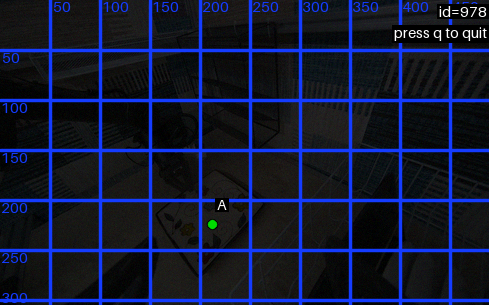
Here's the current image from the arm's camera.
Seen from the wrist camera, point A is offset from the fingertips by 76 mm to the left.
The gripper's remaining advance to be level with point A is 242 mm.
